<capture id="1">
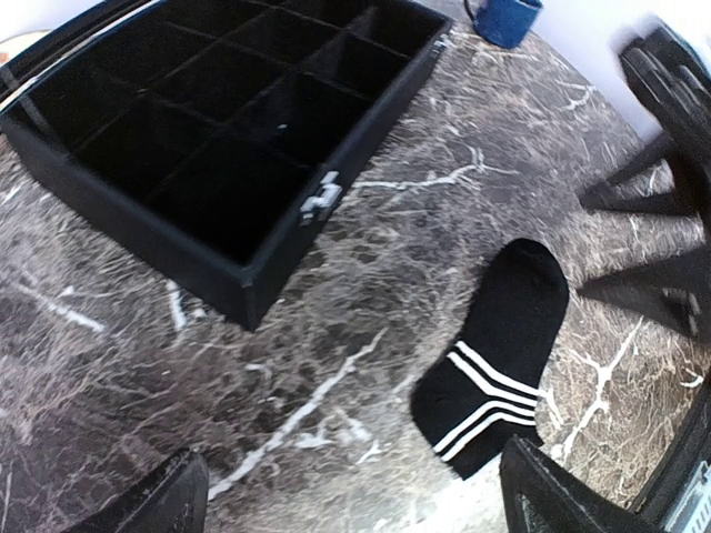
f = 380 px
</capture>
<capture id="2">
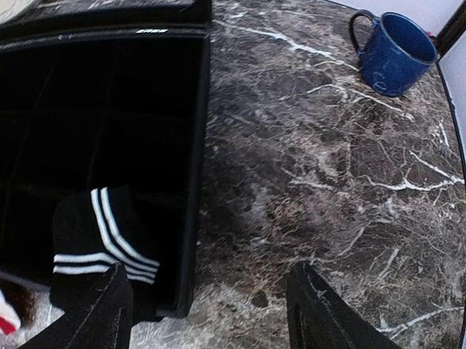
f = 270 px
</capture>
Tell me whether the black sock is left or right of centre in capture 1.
Right
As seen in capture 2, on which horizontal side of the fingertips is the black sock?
Left
